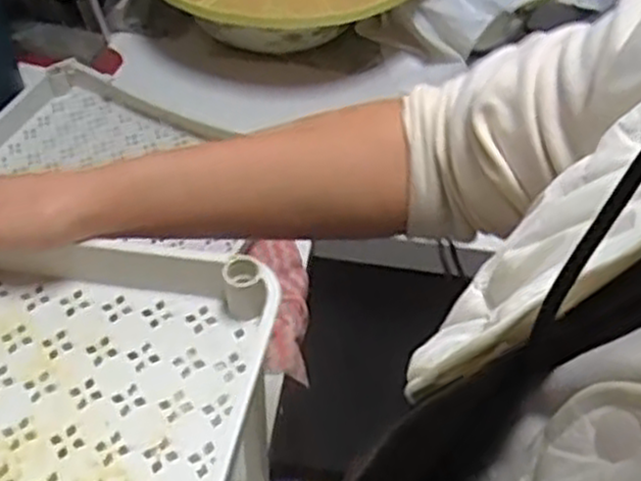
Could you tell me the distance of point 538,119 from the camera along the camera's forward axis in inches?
14.79

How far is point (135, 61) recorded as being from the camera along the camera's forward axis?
104.2 cm

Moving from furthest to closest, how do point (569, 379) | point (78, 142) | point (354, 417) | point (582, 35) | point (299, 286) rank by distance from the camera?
point (354, 417) > point (78, 142) > point (299, 286) > point (582, 35) > point (569, 379)

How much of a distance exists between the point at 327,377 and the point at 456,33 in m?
0.50

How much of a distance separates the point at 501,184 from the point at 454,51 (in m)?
0.65

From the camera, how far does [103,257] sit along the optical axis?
1.553 ft

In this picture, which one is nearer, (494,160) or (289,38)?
(494,160)

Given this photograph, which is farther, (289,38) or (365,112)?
(289,38)

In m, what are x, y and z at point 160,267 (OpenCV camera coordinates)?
(-0.093, 0.015, 0.472)

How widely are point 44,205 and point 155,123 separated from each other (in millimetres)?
504

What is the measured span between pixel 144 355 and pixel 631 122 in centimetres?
29.9

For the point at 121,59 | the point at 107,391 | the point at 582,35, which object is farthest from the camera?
the point at 121,59

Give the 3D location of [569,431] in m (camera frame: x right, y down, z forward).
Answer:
(0.074, 0.057, 0.246)

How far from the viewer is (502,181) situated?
39.4 centimetres

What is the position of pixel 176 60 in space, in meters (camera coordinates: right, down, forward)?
(-0.191, -0.238, 1.057)

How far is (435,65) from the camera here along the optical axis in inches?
41.83

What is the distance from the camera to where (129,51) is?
3.421 feet

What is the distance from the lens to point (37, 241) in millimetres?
462

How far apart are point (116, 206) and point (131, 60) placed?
63.2cm

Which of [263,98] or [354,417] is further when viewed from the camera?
[354,417]

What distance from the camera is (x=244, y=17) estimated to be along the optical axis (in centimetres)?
94.7

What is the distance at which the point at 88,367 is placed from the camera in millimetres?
459

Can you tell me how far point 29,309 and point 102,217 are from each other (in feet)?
0.25
